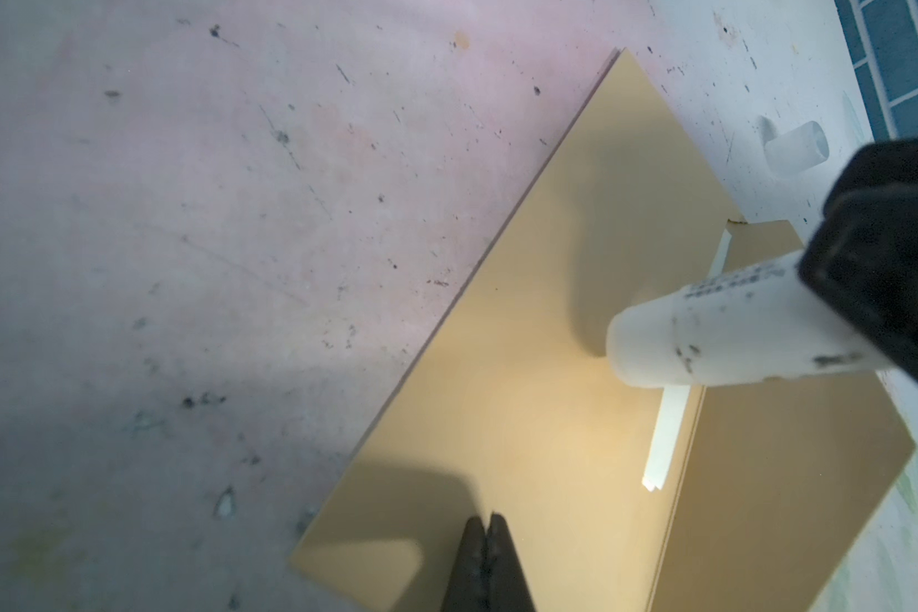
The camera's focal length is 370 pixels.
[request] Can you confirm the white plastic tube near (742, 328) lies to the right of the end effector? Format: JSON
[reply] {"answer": true}
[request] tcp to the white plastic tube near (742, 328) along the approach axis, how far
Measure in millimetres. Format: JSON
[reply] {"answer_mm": 10}
